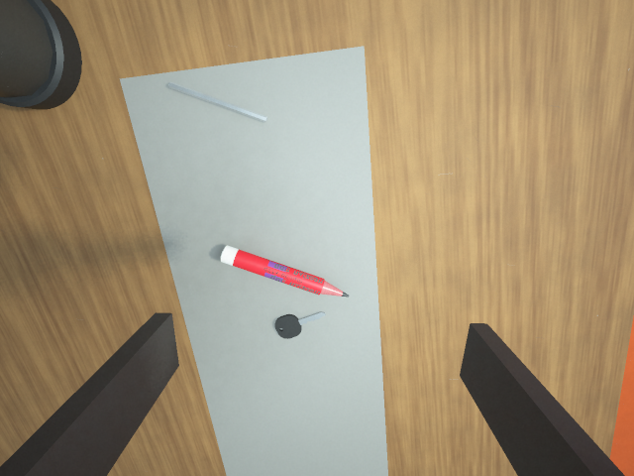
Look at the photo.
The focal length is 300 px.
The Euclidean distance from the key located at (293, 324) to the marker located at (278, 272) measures 6.6 cm.
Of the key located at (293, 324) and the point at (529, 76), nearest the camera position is the point at (529, 76).
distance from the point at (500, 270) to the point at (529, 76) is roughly 16.7 cm
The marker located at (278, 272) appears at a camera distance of 27.8 cm.
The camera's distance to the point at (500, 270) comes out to 28.8 cm.
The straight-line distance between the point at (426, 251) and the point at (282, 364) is 19.3 cm.
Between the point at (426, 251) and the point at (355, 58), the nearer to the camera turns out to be the point at (355, 58).
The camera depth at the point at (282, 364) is 32.6 cm.
